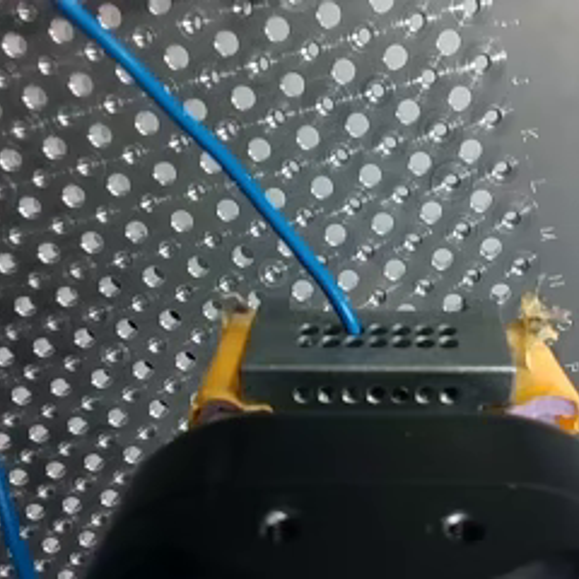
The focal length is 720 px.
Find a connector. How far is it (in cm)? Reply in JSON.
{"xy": [367, 375], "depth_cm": 11.3}
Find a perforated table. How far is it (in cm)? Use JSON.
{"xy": [10, 242], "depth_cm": 30.7}
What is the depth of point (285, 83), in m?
0.276
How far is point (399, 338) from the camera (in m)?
0.118
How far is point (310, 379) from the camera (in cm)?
11.3
